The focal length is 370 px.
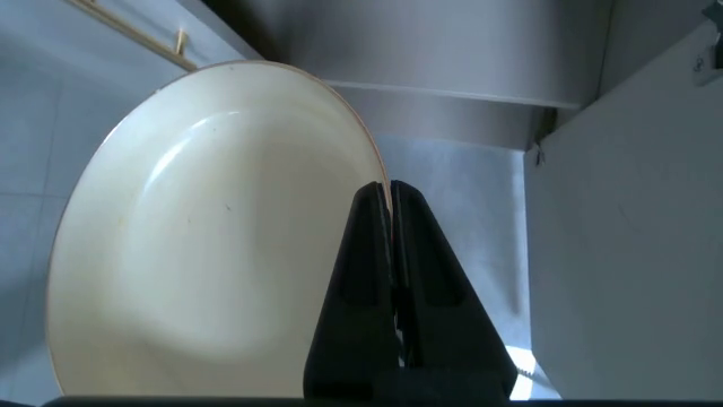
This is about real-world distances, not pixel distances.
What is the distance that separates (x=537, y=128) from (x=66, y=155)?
0.84 meters

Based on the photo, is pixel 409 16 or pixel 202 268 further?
pixel 409 16

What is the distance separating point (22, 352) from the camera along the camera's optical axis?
0.68 meters

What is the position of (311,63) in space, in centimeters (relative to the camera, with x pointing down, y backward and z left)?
(-19.6, -52.4, 7.0)

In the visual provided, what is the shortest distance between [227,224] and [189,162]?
0.124ft

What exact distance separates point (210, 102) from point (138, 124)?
3.5 cm

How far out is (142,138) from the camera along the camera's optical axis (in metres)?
0.18

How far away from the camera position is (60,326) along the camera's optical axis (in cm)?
15.6

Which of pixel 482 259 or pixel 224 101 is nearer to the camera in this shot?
pixel 224 101

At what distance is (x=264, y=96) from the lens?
179 millimetres

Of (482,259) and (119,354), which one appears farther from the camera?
(482,259)

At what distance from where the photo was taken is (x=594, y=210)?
37.3cm

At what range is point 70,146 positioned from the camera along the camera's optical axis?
0.68 m

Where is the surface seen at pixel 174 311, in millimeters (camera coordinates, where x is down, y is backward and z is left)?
(53, -180, 91)

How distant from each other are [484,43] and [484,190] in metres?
0.43

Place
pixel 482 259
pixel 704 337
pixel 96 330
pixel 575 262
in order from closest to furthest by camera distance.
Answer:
pixel 96 330
pixel 704 337
pixel 575 262
pixel 482 259

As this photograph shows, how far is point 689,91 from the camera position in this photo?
9.14 inches

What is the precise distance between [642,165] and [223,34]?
0.39 meters

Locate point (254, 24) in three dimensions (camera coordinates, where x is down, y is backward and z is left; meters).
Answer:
(-0.263, -0.546, 0.156)

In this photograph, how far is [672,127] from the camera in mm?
248

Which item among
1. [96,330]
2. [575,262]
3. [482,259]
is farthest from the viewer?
[482,259]

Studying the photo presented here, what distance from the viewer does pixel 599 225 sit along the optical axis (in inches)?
14.33

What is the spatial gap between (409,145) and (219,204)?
73.8cm
